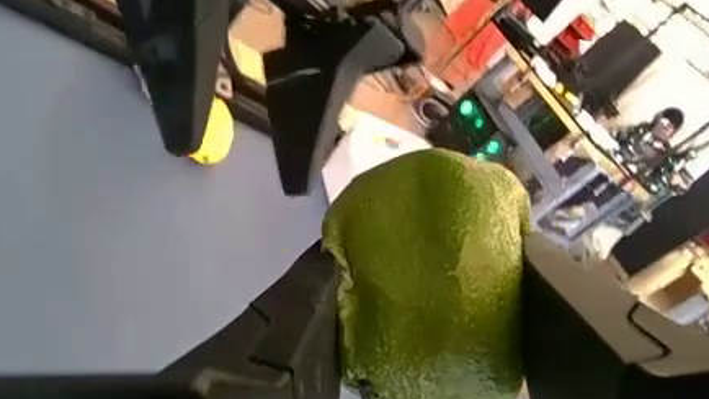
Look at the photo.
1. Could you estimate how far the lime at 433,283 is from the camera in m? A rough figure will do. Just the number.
0.1
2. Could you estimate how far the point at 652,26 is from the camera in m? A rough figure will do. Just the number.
3.9
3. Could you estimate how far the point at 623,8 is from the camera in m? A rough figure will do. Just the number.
4.1
